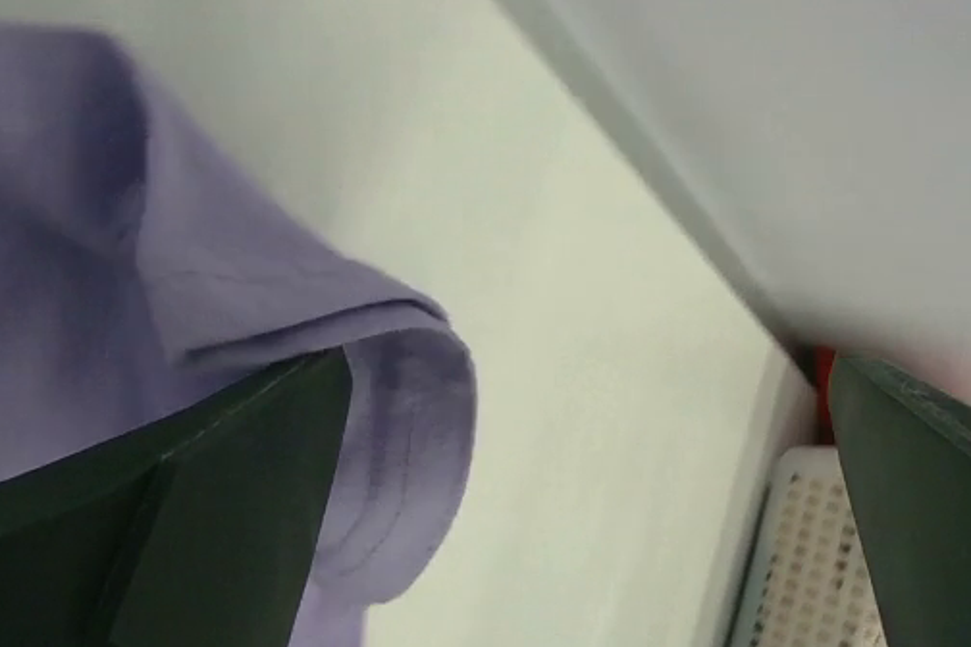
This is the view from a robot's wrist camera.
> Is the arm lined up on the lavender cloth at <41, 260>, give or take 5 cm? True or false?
False.
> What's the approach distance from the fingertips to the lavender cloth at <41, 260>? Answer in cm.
1.3
